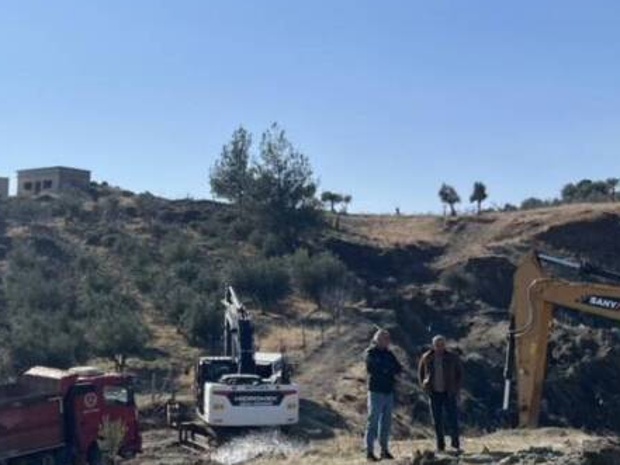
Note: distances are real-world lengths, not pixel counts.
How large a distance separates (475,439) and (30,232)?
3413cm

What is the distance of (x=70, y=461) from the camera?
64.0 feet

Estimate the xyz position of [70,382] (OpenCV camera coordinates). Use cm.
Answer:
(-439, 278, 1981)

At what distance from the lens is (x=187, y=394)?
28.1m

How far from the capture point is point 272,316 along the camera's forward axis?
3631 centimetres

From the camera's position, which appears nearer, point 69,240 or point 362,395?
point 362,395

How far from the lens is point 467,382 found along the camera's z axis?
30.9 metres

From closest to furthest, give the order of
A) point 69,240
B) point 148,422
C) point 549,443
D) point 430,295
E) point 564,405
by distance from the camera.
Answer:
point 549,443 → point 148,422 → point 564,405 → point 430,295 → point 69,240

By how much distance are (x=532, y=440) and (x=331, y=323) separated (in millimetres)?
20840

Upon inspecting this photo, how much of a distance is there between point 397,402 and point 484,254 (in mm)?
15863

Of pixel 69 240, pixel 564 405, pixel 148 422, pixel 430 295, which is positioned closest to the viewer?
pixel 148 422

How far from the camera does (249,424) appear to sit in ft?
66.0

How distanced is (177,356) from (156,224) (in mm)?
18665

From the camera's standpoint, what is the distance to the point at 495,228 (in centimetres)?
4523

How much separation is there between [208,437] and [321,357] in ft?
35.8

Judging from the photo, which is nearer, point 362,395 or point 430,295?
point 362,395

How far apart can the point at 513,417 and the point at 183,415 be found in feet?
25.0

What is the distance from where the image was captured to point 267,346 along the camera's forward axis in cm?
3256

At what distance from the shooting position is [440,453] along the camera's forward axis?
13.2 m

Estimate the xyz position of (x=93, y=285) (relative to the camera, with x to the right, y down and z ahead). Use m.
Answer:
(-7.59, 1.88, 37.68)

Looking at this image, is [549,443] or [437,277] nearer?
[549,443]

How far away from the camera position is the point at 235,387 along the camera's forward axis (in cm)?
2022

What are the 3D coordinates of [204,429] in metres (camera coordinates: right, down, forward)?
(-2.03, 3.83, 20.61)
